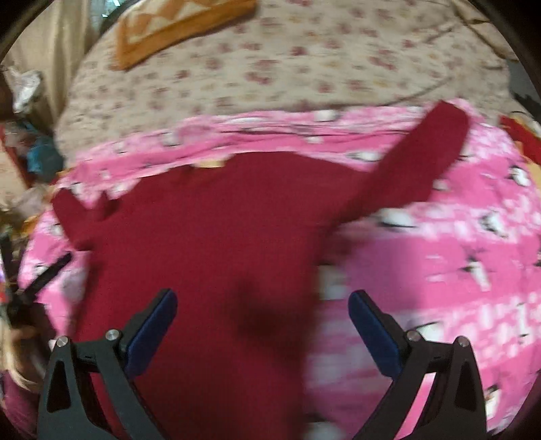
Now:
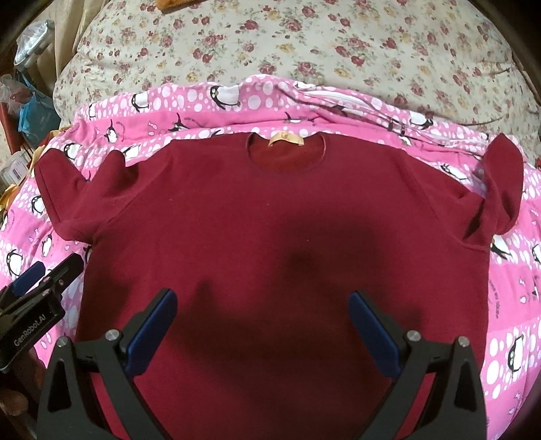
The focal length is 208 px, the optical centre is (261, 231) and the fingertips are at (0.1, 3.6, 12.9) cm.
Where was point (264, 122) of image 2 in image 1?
[199, 153]
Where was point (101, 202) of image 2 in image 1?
[97, 226]
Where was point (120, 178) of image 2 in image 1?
[109, 208]
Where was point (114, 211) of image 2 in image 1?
[103, 229]
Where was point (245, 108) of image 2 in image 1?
[185, 145]
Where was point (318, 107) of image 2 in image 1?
[235, 132]
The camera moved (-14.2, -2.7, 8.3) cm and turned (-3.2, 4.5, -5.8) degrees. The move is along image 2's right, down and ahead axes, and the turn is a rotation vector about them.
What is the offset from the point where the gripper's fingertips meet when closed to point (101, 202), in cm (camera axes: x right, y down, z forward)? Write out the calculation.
In image 1: (97, 226)
Lens distortion: too large to triangulate
Depth by eye ≈ 18.6 cm
Right of the camera ≈ -18.5 cm
Down from the camera ≈ -3.3 cm
Offset = (right, down, depth) − fingertips = (-18.5, -3.3, 18.6) − (0.1, 3.6, 12.9) = (-18.6, -6.9, 5.7) cm
Between the fingers? no
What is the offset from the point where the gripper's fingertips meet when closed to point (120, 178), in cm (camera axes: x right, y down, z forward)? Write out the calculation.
In image 1: (109, 208)
Lens distortion: too large to triangulate
Depth by eye ≈ 21.4 cm
Right of the camera ≈ -17.9 cm
Down from the camera ≈ -6.7 cm
Offset = (right, down, depth) − fingertips = (-17.9, -6.7, 21.4) − (0.1, 3.6, 12.9) = (-18.0, -10.3, 8.5) cm
Between the fingers? no
